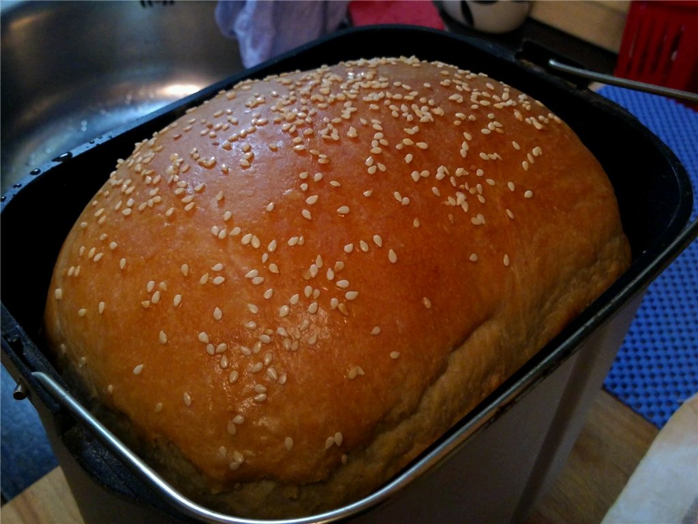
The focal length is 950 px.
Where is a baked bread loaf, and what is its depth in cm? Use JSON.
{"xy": [326, 275], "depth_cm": 28.6}
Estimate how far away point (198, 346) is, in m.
0.28
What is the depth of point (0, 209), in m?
0.31
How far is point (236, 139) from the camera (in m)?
0.32
